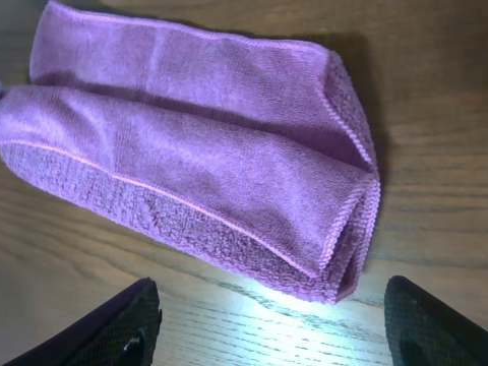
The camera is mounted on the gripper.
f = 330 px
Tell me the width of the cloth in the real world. 5.5 inches.
